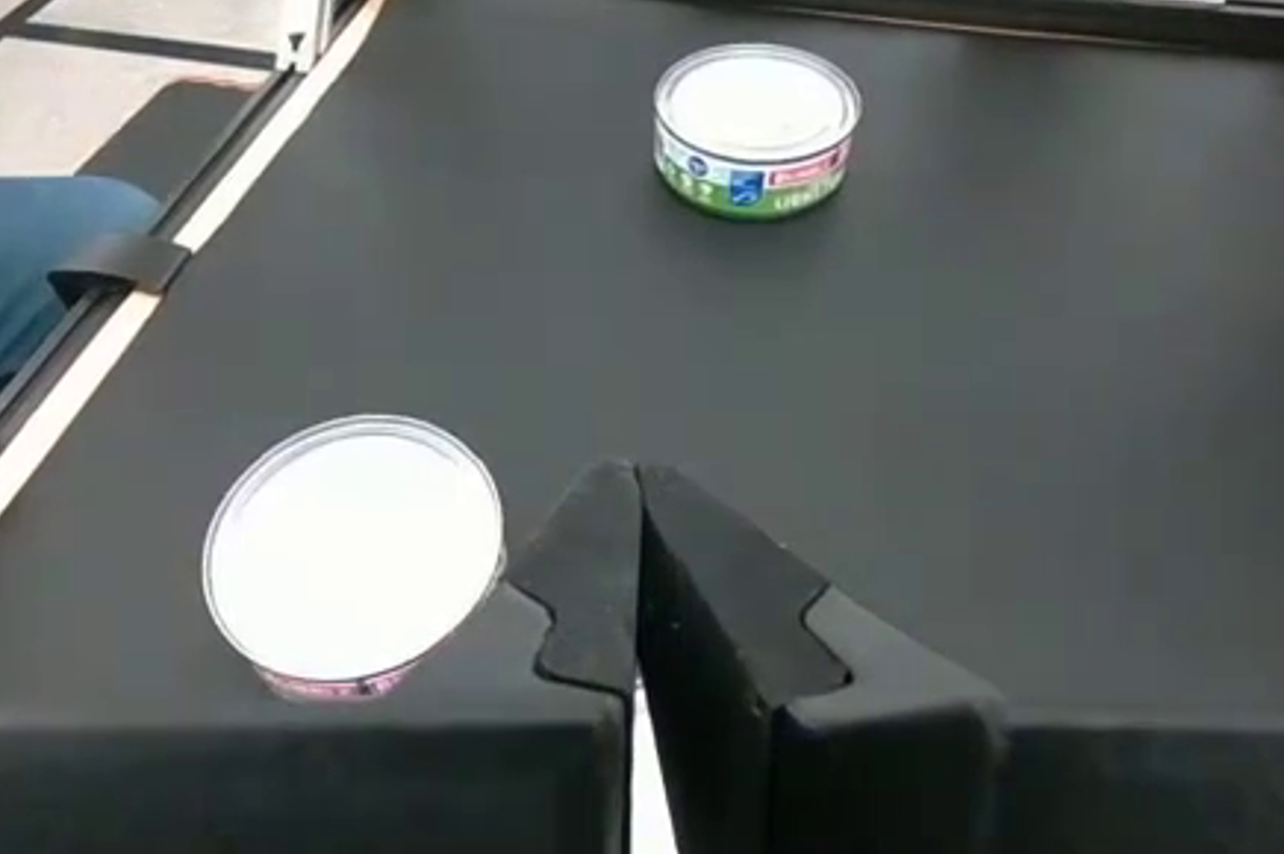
- The green-label tin at (758, 104) — how wide is it in reality?
a) 22.7 cm
b) 13.4 cm
c) 38.5 cm
d) 7.9 cm
- d
- depth from camera for the green-label tin at (758, 104)
a) 25.5 cm
b) 40.1 cm
c) 16.2 cm
- b
